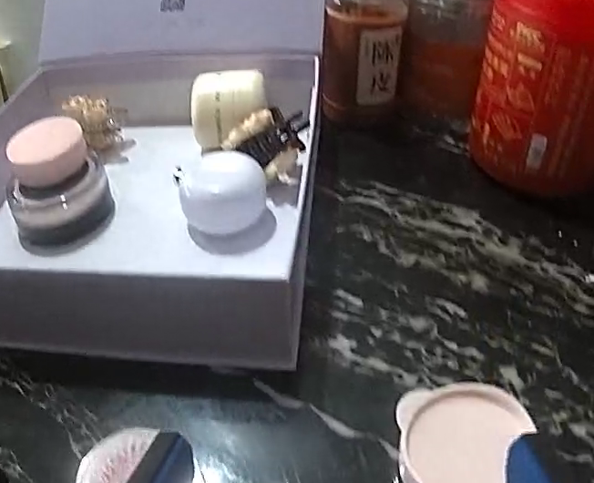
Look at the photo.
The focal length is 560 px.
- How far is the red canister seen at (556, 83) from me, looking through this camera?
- Approximately 29.6 cm
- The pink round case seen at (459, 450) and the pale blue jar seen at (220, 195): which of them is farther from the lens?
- The pale blue jar
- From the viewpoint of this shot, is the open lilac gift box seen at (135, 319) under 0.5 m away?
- Yes
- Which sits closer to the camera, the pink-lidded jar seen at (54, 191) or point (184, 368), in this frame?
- Point (184, 368)
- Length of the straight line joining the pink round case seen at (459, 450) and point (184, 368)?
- Approximately 13.4 cm
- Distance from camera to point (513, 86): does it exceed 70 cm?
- No
